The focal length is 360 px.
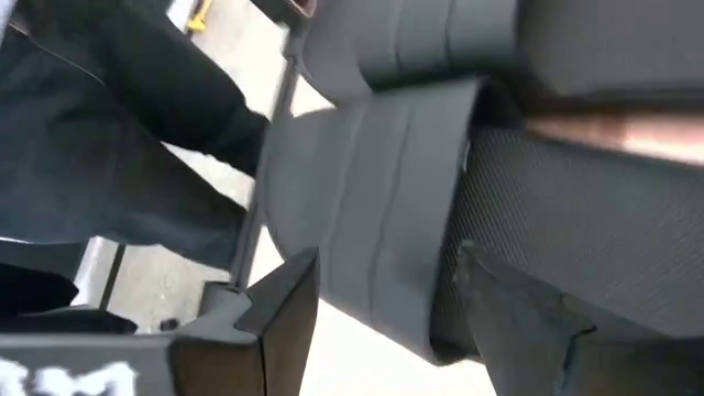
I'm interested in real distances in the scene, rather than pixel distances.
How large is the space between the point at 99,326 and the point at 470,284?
3.628 feet

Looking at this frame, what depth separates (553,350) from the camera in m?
0.062

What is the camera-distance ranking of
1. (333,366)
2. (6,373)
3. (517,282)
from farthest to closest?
1. (333,366)
2. (517,282)
3. (6,373)

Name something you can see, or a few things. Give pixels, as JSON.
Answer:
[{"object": "ribbed strap", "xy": [374, 209]}]

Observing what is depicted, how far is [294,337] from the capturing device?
0.251ft

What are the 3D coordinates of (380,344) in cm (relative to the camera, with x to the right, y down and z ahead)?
(1.4, 7.4, 18.1)

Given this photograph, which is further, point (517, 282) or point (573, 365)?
point (517, 282)

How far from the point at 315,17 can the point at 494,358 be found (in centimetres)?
23.7

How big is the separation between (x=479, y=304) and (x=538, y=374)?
0.024 meters

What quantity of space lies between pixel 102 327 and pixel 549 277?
1104mm

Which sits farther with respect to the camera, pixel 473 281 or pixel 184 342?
pixel 473 281

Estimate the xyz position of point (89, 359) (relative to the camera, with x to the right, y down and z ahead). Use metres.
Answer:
(-0.026, 0.015, 0.034)

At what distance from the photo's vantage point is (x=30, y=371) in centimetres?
3.5

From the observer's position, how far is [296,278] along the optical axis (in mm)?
79

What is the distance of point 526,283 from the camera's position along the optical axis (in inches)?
3.04

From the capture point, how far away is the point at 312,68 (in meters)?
0.238

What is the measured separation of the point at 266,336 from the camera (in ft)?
0.194

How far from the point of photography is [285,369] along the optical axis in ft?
0.230
